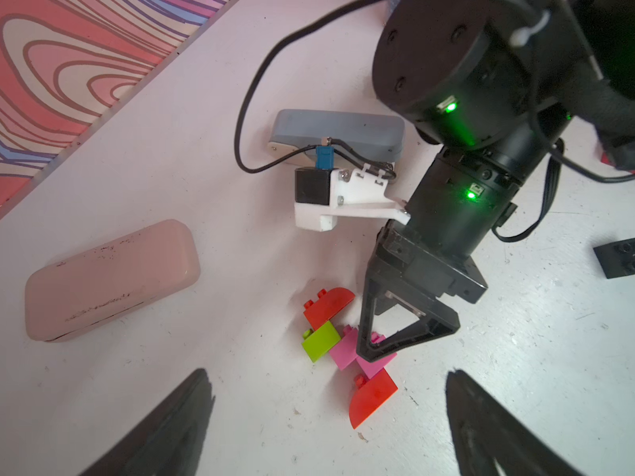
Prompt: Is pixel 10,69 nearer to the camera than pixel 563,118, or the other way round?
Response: Pixel 563,118.

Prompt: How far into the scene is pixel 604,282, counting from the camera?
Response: Roughly 261 millimeters.

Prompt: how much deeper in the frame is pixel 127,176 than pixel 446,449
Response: Roughly 102 millimeters.

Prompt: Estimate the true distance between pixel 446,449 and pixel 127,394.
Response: Roughly 303 millimeters.

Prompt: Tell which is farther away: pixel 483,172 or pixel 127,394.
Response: Pixel 127,394.

